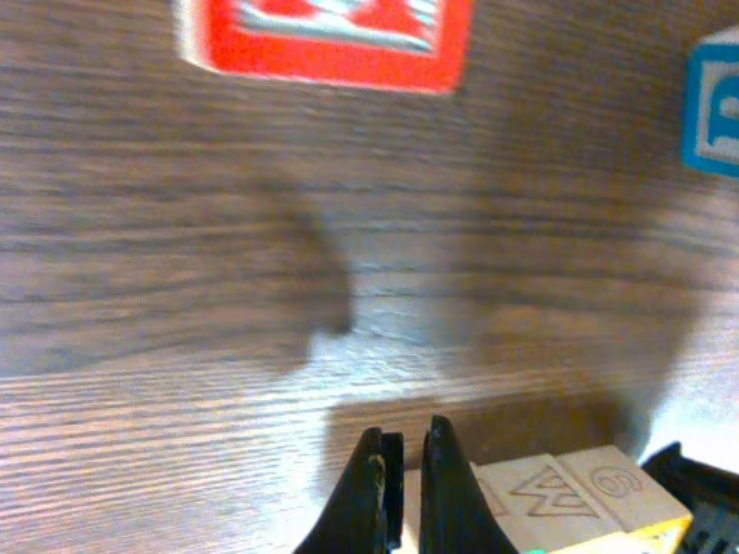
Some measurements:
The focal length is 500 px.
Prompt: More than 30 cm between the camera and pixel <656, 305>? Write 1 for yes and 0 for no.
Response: 0

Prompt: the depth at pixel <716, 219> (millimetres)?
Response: ~141 mm

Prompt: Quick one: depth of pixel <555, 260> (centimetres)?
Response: ~12.3 cm

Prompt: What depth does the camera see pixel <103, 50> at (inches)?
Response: ~2.9 in

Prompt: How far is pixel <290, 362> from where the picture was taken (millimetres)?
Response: ~105 mm

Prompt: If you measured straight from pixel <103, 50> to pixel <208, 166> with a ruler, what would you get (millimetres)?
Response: ~21 mm

